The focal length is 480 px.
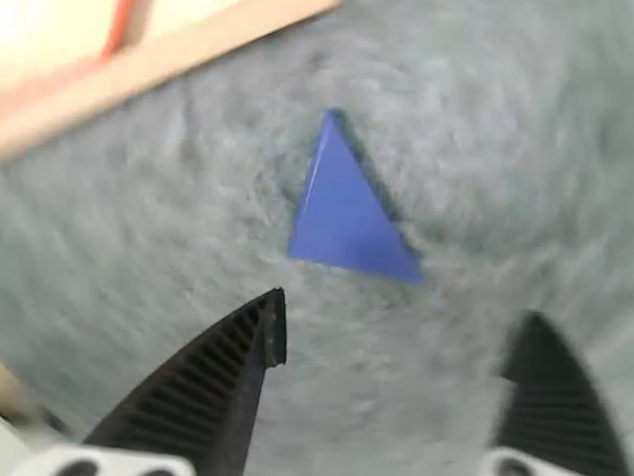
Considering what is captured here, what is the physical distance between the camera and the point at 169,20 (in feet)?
0.444

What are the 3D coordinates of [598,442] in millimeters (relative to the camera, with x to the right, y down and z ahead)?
(48, 35, 81)

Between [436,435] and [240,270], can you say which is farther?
[436,435]

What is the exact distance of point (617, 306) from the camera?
0.184 metres

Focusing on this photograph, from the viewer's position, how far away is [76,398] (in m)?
0.194

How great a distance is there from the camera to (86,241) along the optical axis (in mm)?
166

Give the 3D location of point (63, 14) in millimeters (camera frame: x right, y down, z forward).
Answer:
(-67, -59, 126)

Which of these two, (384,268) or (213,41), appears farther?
(384,268)

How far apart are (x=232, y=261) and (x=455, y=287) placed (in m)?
0.083

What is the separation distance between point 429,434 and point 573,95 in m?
0.147

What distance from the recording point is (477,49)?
142 millimetres

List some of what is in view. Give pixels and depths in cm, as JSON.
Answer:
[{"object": "small blue triangle", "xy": [346, 204], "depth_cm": 15.7}]

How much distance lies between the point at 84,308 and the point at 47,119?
72 mm

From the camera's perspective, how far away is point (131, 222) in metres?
0.164

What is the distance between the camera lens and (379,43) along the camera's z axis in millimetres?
141

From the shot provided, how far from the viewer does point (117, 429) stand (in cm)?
8.2

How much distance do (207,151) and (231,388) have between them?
83 mm

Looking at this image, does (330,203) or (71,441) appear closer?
(330,203)
